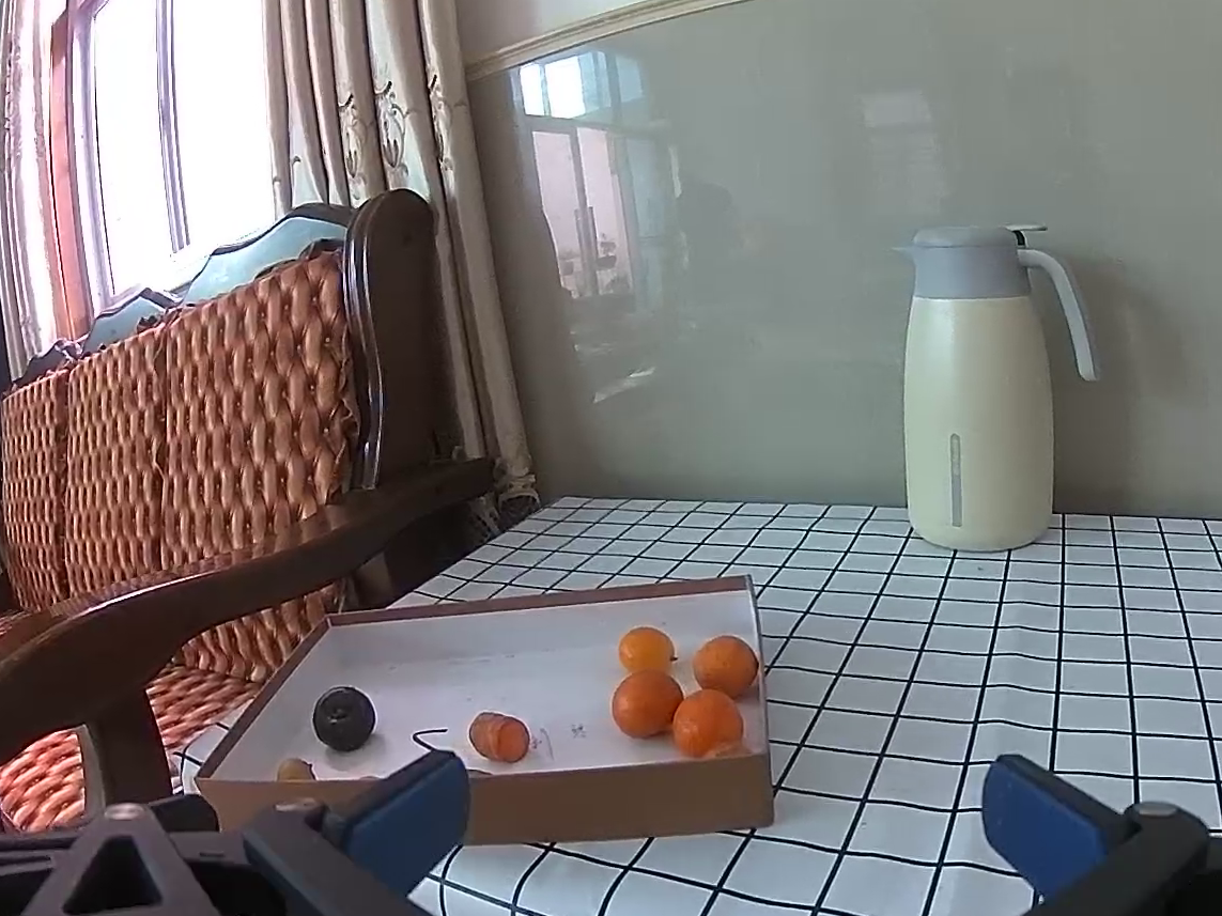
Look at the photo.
Operator: If the two objects switched spots, which would shift right in the camera's view, the dark round fruit located at 340,712 or the cream thermos jug located at 975,393?
Robot: The dark round fruit
Operator: Which side of the dark round fruit located at 340,712 is the inner side, facing the cream thermos jug located at 975,393, in the image, left or right?
Robot: Right
